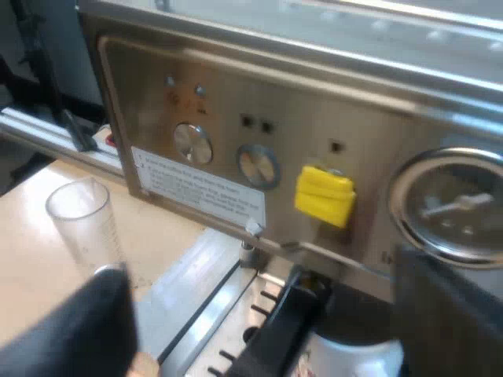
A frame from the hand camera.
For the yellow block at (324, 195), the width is 0.9 inches.
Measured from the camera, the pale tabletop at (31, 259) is 20.2 inches away.
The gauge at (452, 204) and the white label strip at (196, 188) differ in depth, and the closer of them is the gauge.
